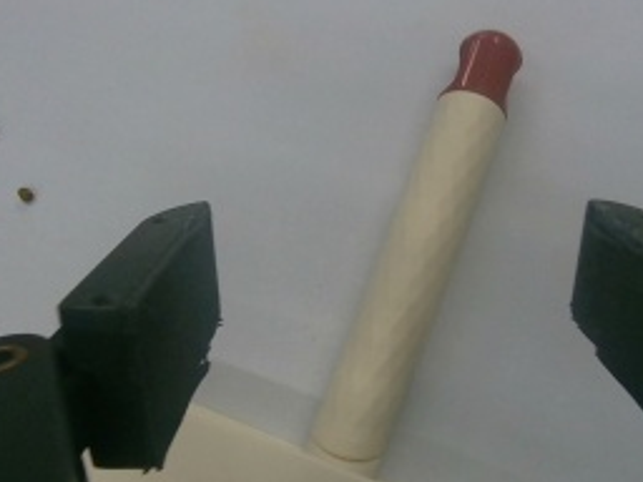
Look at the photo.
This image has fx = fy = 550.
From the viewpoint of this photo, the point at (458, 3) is 21 centimetres away.
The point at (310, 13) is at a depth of 22 centimetres.
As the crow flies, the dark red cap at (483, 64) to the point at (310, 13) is 8 centimetres.
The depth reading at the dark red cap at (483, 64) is 18 centimetres.
